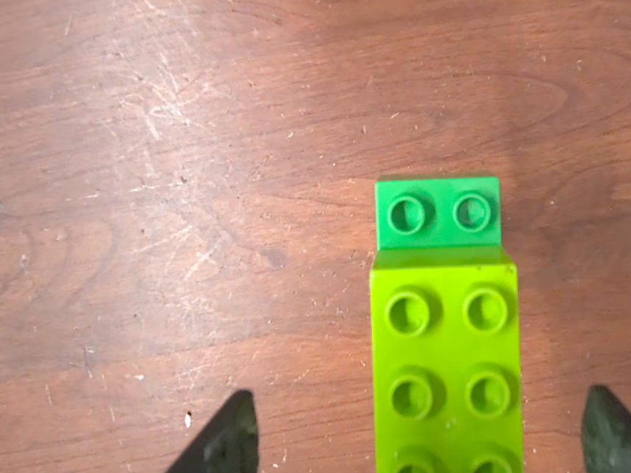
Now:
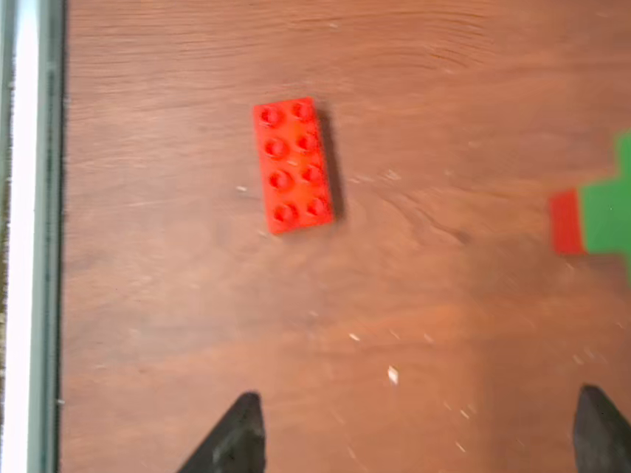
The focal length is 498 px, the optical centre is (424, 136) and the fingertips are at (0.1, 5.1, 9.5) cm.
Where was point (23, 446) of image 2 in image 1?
out of view
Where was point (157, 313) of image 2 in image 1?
out of view
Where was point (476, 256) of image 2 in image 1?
[291, 280]
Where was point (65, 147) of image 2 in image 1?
out of view
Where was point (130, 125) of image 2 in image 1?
out of view
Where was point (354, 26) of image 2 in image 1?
out of view
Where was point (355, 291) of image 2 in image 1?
[136, 324]
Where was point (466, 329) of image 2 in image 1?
[279, 370]
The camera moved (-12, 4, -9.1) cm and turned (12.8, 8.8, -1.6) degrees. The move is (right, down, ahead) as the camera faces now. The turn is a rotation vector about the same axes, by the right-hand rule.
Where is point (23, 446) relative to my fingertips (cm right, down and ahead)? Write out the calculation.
In image 1: out of view, so can't triangulate
Depth ≈ 22.5 cm
Right of the camera ≈ -18.1 cm
Down from the camera ≈ 13.2 cm
Offset = (right, down, depth) - fingertips = (-18.1, 13.2, 22.5) - (0.1, 5.1, 9.5) = (-18.2, 8.1, 13.0) cm
Between the fingers? no
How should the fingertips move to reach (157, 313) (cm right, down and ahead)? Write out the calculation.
In image 1: out of view, so can't triangulate
Depth ≈ 24.6 cm
Right of the camera ≈ -13.2 cm
Down from the camera ≈ 8.2 cm
Offset = (right, down, depth) - fingertips = (-13.2, 8.2, 24.6) - (0.1, 5.1, 9.5) = (-13.3, 3.1, 15.1) cm
Between the fingers? no
